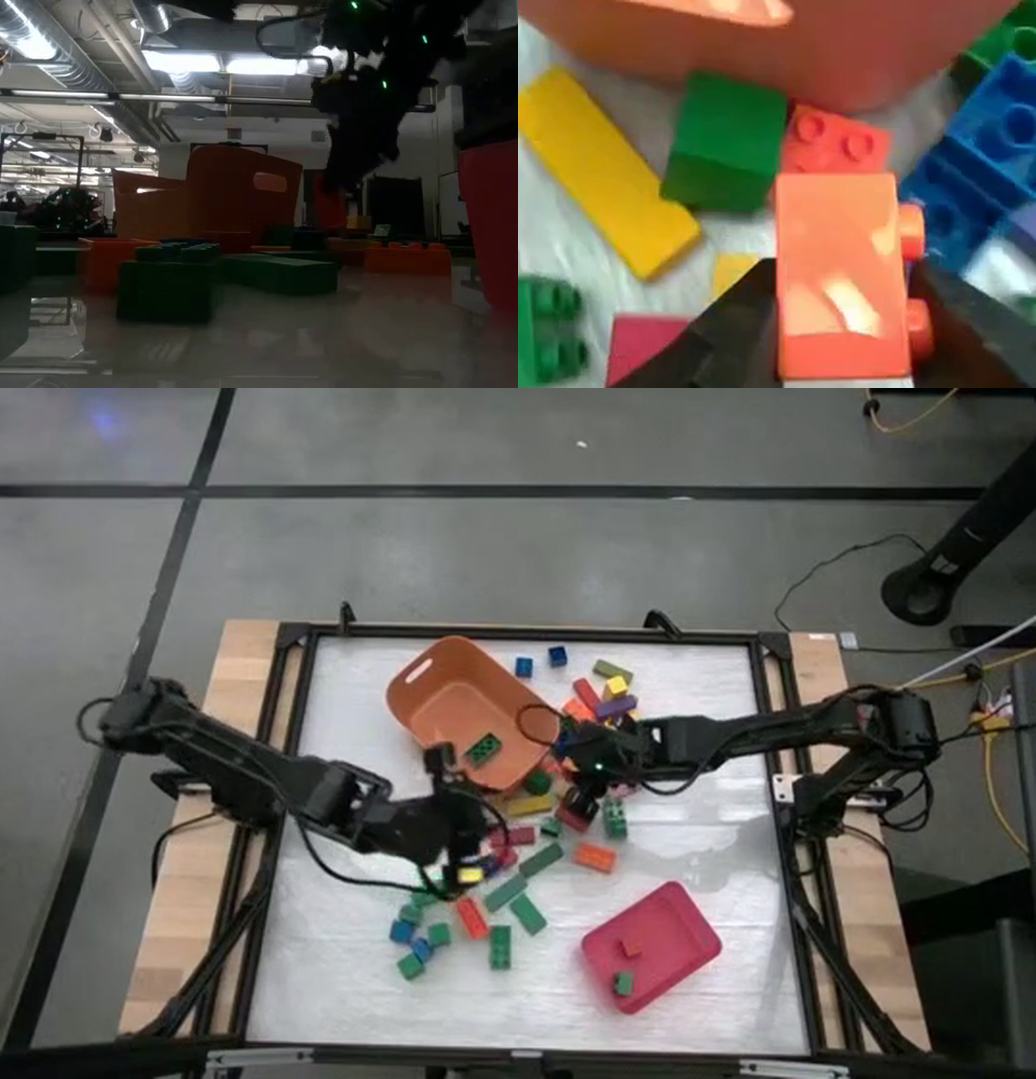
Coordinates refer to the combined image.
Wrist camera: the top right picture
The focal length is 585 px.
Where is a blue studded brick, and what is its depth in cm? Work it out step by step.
Position in the image: (1001, 155)
Endpoints: (946, 131), (1033, 202)
Size in pixels = sqrt((1033 - 946)**2 + (202 - 131)**2) = 112 px
True size ~ 3.1 cm
Depth = focal length * true size / size in pixels = 585 * 3.1 / 112 = 16.2 cm
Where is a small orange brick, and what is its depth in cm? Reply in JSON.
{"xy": [840, 272], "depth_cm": 8.9}
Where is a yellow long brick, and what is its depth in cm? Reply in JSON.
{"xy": [600, 170], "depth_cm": 18.5}
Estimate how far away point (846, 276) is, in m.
0.089
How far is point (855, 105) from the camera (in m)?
0.184
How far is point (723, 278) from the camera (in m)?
0.169
